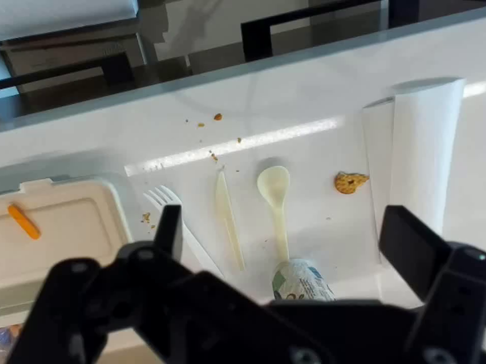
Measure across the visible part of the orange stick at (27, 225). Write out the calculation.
Actual size: about 4.5 cm
Edge pixels: (9, 205), (38, 238)
Apparent size = sqrt((38 - 9)^2 + (238 - 205)^2) = 44 px
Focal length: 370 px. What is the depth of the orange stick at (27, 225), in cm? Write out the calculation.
Distance from the camera = focal length * actual size / apparent size = 370 * 4.5 / 44 = 37.8 cm
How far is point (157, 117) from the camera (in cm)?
36.5
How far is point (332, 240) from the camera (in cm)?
46.5
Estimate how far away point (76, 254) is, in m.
0.424
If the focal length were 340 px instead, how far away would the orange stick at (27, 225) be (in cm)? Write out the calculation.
Distance from the camera = focal length * actual size / apparent size = 340 * 4.5 / 44 = 34.8 cm
